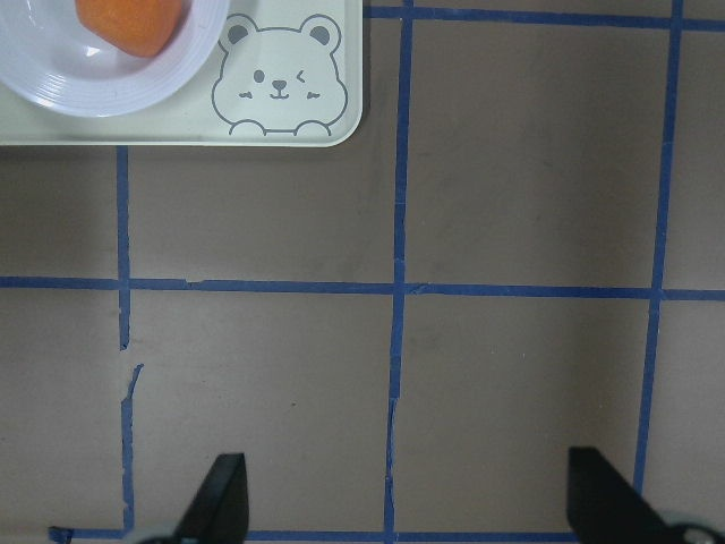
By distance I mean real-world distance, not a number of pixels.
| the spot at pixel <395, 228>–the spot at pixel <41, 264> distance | 31.1 centimetres |
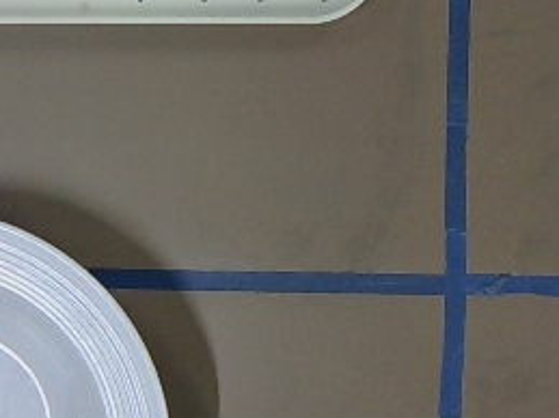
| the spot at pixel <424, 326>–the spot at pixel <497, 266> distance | 4.5 centimetres |
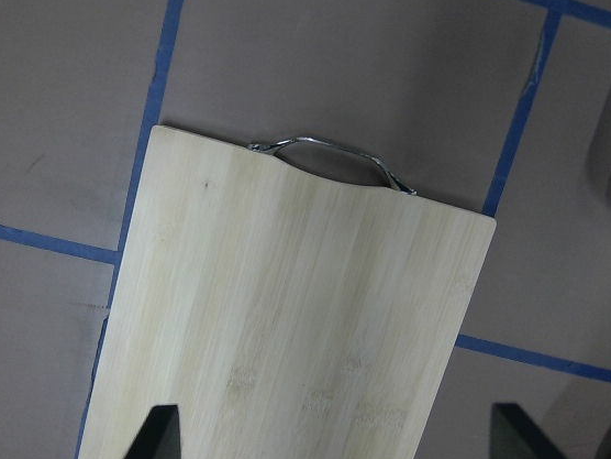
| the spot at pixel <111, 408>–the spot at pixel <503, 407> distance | 30.0 centimetres |
